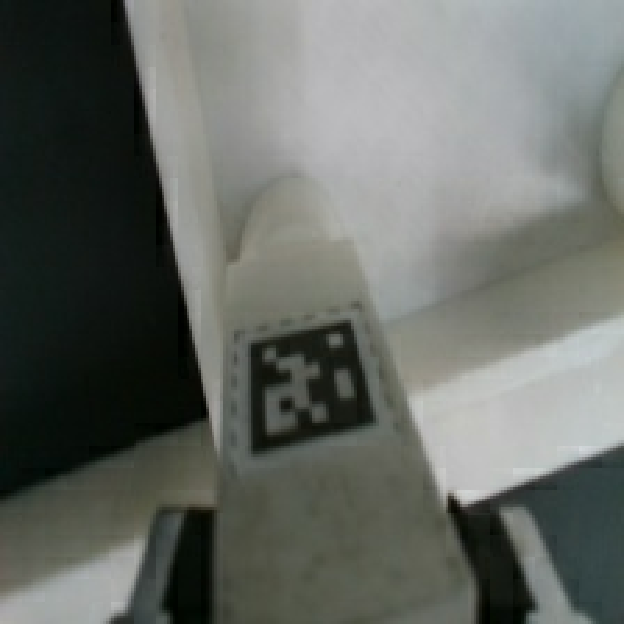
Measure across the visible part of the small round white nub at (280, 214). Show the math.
Physical span ≈ 2.3 cm
Edge pixels: (250, 221), (329, 204)
Apparent span = √((329 − 250)² + (221 − 204)²) = 81 px
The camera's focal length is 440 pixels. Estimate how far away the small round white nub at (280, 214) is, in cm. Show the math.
Distance = focal length × physical span ÷ apparent span = 440 × 2.3 ÷ 81 = 12.5 cm
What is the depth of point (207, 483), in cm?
13.6
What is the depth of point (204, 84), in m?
0.125
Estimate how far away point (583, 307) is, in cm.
12.8
